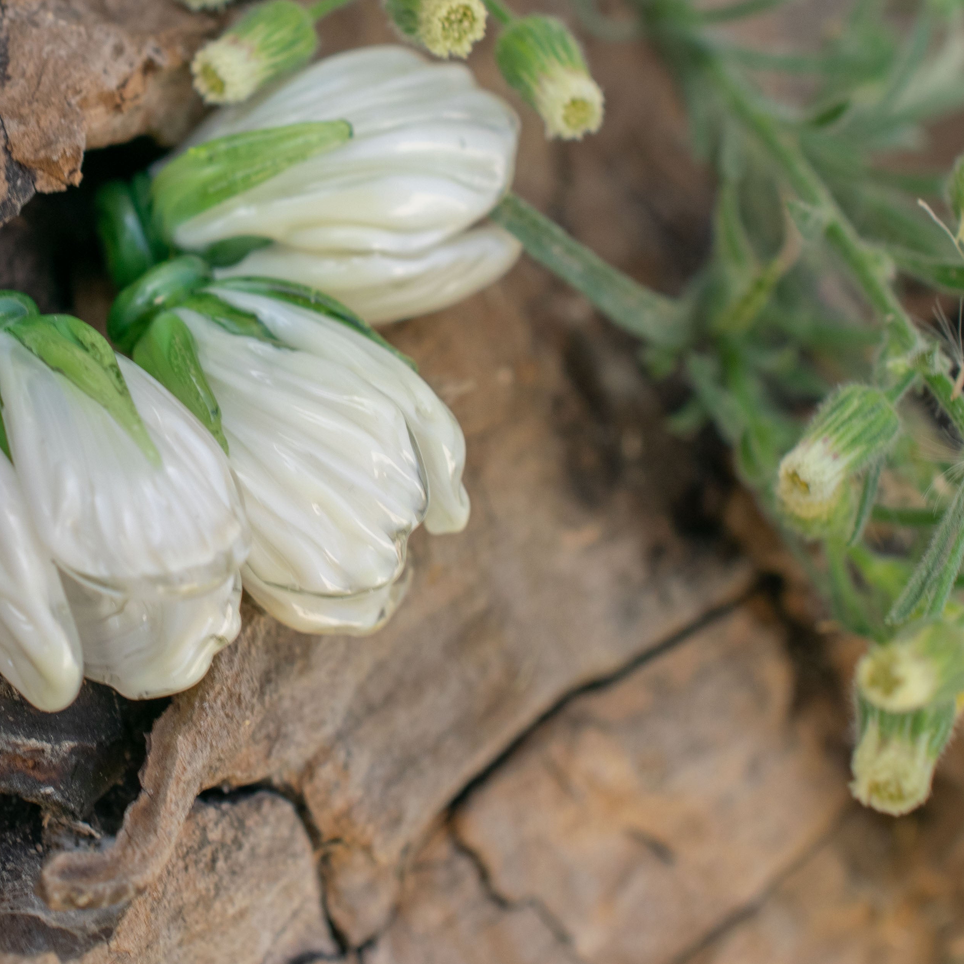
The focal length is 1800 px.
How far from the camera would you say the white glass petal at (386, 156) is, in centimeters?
8.7 cm
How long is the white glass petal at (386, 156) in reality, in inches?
0.7 in
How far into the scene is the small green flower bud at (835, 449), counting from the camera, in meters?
0.081 m
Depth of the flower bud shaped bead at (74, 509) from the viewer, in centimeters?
7.6 cm
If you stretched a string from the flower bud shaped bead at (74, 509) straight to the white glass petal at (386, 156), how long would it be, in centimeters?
2.4 cm
